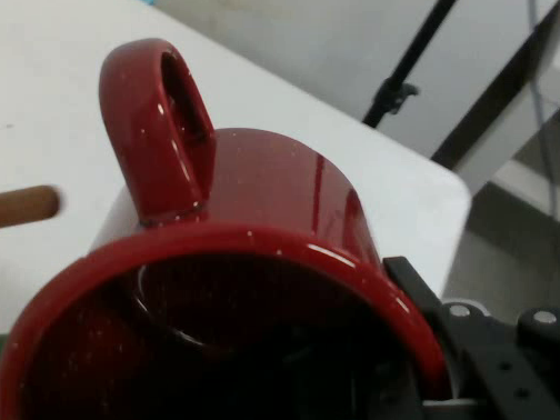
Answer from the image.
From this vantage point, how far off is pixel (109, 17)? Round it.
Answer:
0.63 metres
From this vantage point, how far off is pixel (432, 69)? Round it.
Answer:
1.07 metres
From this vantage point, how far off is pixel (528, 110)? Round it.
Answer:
1.03 metres
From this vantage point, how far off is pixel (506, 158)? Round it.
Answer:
1.10 metres
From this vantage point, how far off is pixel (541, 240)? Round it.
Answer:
1.43 metres
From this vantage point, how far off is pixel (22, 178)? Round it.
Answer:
0.51 metres
